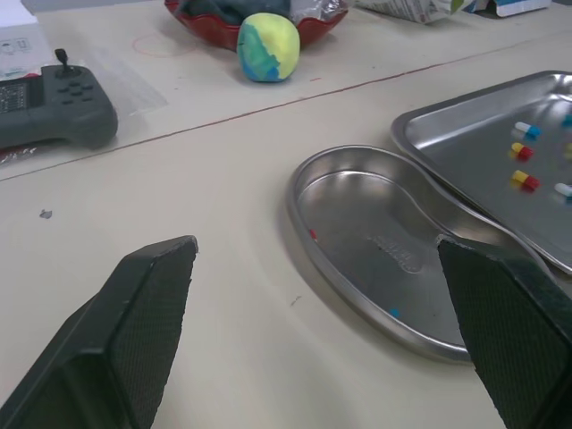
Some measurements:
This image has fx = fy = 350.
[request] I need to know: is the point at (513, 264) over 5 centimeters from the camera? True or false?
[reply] true
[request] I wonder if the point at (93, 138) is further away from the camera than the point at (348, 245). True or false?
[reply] true
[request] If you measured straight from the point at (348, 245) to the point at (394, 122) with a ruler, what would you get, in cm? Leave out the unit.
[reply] 13.2
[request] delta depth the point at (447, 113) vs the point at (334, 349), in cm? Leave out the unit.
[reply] 15.6
